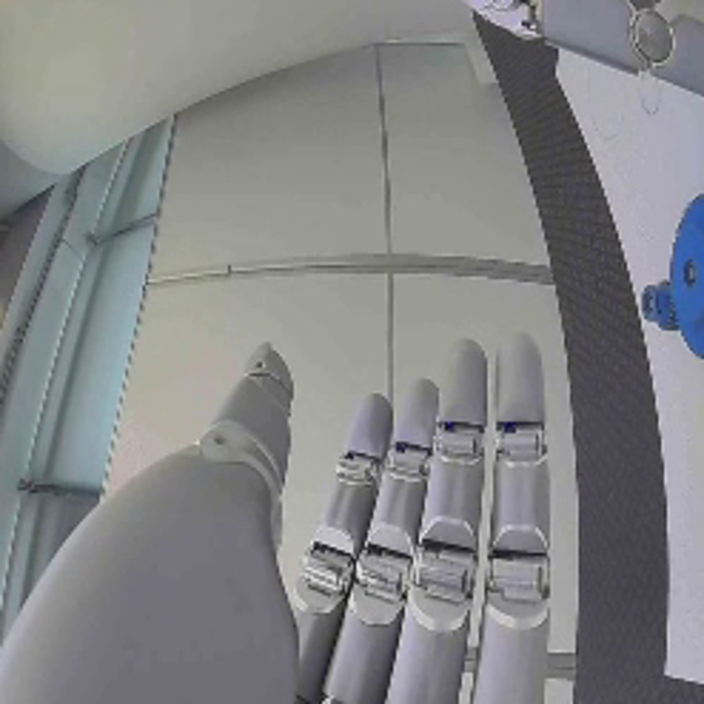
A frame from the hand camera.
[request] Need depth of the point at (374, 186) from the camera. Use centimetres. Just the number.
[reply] 119.3
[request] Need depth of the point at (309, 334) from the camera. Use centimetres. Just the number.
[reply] 106.1
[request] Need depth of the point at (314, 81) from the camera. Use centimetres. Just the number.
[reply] 141.3
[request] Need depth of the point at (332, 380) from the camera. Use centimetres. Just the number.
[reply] 100.7
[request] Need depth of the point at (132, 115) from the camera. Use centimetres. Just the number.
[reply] 120.8
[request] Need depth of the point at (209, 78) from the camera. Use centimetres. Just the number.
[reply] 120.6
